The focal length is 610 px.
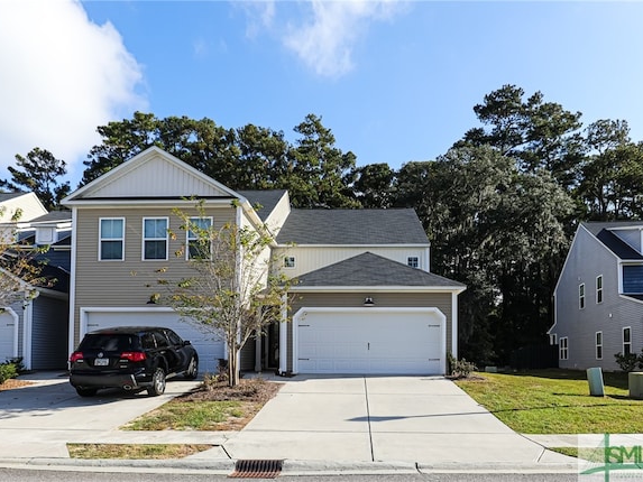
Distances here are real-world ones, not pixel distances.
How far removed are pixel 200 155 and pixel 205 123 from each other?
2.39m

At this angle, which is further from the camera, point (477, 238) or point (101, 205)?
point (477, 238)

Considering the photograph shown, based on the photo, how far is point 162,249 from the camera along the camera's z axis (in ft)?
65.5

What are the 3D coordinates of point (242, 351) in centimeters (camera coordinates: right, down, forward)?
(-264, 372, 2075)

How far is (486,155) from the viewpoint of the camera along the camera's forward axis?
36643 mm

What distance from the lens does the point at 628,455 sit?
878cm

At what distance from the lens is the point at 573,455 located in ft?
28.8

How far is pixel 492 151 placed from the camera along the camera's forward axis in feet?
122

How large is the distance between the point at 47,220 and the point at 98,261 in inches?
469

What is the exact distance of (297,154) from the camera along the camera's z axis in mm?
44890

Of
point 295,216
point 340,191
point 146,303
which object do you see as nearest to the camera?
point 146,303

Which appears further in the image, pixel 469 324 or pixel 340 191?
pixel 340 191

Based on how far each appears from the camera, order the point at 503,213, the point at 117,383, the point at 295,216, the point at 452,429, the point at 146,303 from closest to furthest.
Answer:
the point at 452,429, the point at 117,383, the point at 146,303, the point at 295,216, the point at 503,213

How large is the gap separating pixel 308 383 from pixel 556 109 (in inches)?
1587

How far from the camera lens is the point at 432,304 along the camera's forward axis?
19.2m

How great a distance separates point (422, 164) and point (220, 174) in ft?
48.1

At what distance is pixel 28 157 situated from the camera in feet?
186

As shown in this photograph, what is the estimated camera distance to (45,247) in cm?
1653

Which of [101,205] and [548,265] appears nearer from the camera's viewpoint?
[101,205]

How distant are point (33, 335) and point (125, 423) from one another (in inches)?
421

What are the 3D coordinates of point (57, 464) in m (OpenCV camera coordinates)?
(-3.75, 3.19, 8.83)

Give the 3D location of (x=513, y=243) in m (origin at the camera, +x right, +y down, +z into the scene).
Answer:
(11.11, 0.16, 35.37)

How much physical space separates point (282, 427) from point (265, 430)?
401 millimetres
